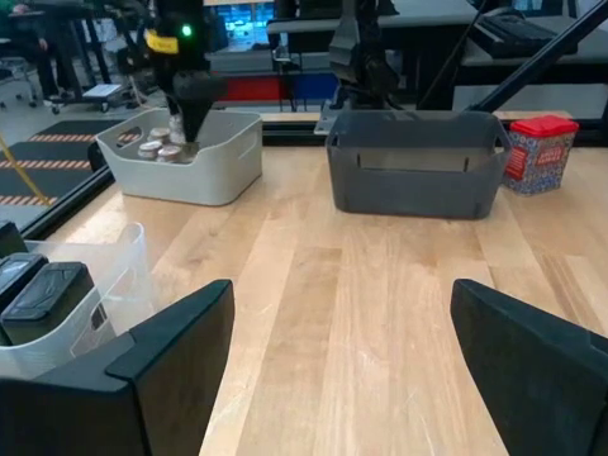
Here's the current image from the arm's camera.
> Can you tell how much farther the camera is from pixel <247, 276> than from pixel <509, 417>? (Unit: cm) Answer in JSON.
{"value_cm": 31.5}
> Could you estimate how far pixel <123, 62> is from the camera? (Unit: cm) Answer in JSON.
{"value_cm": 44.7}
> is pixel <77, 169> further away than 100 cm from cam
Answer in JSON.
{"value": true}
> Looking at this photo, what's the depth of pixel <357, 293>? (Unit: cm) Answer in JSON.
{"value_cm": 36.7}
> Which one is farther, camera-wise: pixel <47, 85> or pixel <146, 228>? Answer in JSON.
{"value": "pixel <47, 85>"}
